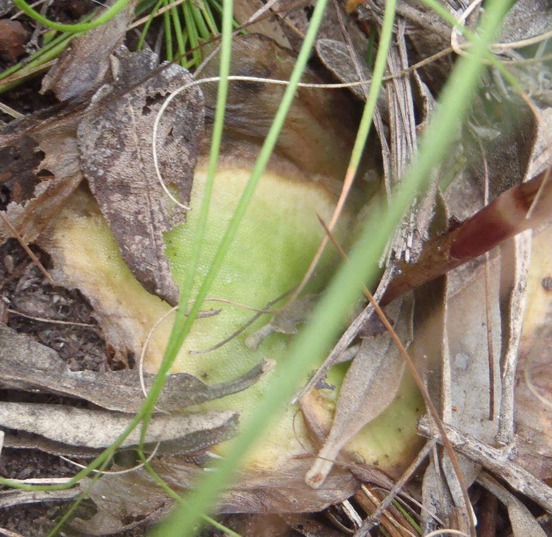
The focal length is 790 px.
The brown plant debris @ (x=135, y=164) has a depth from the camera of 12.2 cm.
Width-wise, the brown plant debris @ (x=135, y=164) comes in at 1.7 cm.
